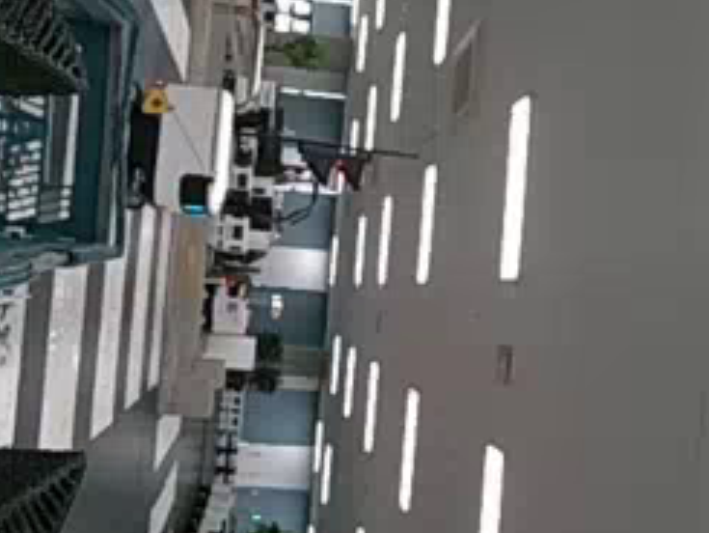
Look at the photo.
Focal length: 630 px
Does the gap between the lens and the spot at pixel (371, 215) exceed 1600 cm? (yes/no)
No.
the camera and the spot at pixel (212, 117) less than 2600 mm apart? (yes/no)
No.
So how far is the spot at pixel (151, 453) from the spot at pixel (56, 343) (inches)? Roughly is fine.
Best guess: 140 in.
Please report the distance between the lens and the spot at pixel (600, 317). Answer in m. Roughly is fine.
Looks like 3.21 m.
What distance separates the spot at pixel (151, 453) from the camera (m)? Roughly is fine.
I'd say 6.23 m.
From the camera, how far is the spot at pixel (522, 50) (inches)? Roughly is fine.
Its depth is about 182 in.
